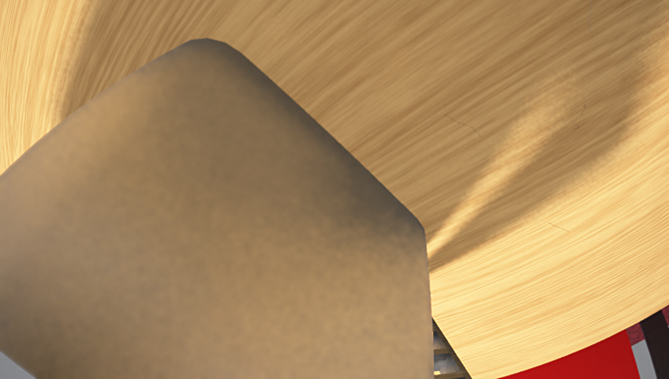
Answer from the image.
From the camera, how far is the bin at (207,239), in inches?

Close to 1.8 in.

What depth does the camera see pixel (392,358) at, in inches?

Maybe 2.5 in.

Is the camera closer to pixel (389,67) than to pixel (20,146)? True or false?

true

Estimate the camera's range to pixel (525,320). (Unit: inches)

It's roughly 6.1 in from the lens.

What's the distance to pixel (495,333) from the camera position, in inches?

It's roughly 6.5 in from the lens.

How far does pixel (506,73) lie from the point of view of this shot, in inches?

Approximately 2.9 in.

